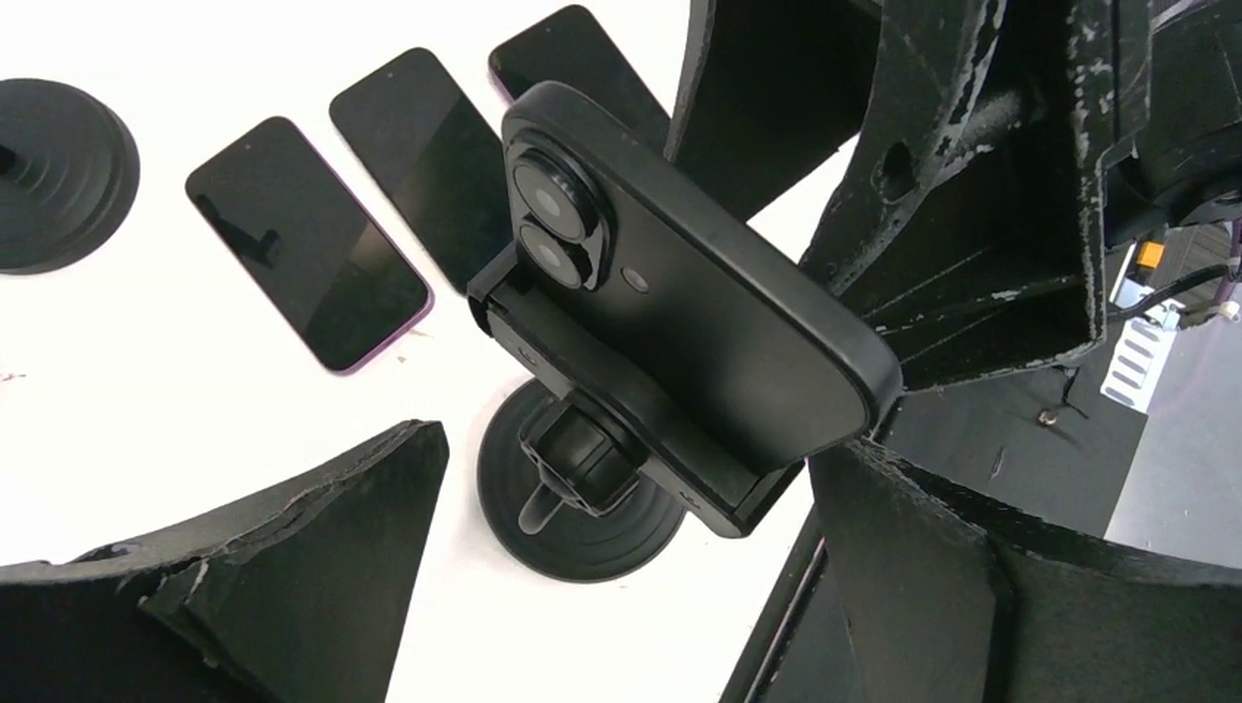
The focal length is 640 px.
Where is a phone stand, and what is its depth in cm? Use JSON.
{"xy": [66, 142], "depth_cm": 34.7}
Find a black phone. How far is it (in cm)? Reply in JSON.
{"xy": [645, 262], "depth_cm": 9.5}
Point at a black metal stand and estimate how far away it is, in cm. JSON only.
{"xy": [583, 549], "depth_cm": 32.3}
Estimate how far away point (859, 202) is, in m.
0.10
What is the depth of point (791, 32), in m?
0.16
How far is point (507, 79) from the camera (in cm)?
36.8
